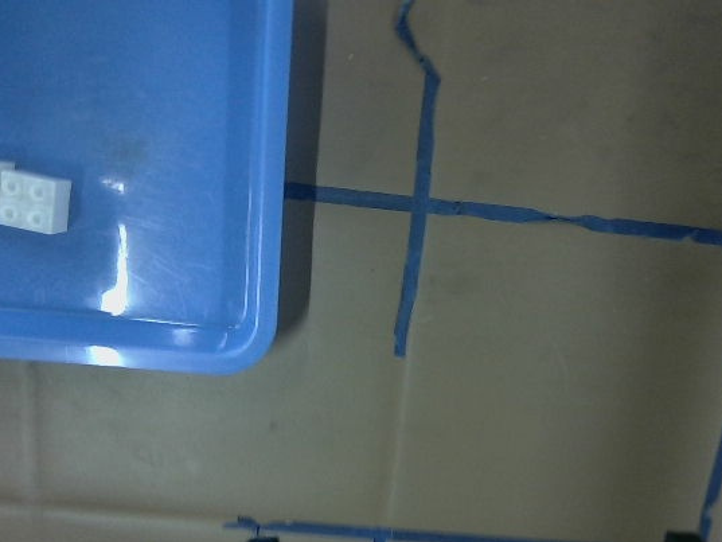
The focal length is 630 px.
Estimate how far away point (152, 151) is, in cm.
38.6
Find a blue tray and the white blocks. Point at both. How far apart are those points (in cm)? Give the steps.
Blue tray: at (265, 201), depth ≈ 36.6 cm
White blocks: at (30, 198), depth ≈ 37.1 cm
Difference in the image plane ≈ 14.2 cm
Depth difference = 37.1 − 36.6 = 0.5 cm
Total distance = √(difference in the image plane² + depth difference²) = √(14.2² + 0.5²) = 14.2 cm
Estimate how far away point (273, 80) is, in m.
0.349
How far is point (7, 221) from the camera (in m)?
0.374
